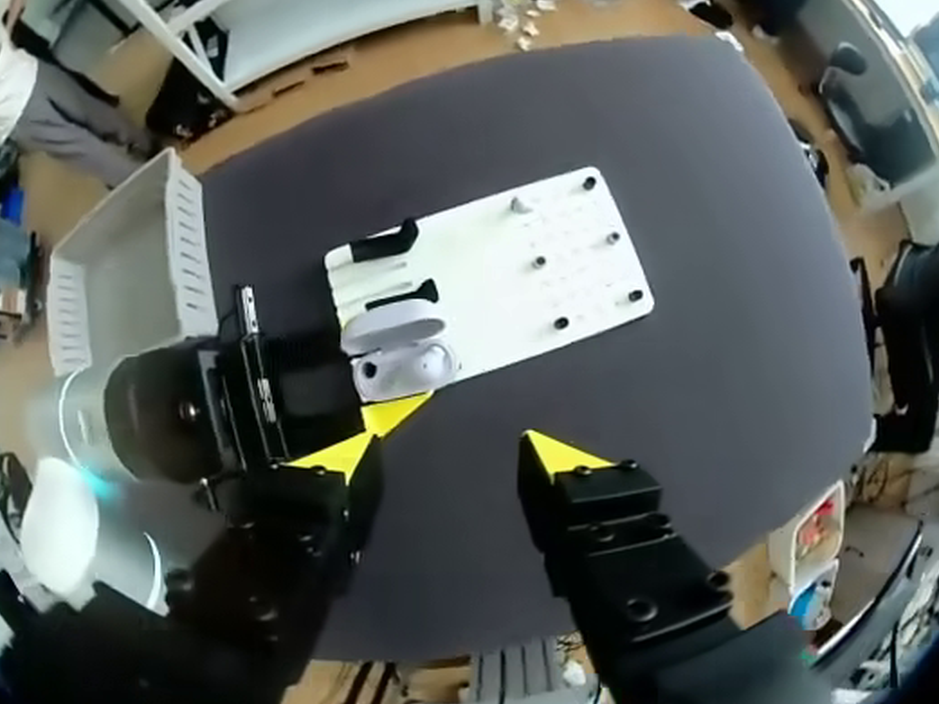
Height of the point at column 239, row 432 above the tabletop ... 18.1 cm
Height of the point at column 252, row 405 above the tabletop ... 17.9 cm
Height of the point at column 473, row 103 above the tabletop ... 0.0 cm
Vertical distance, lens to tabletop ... 35.5 cm
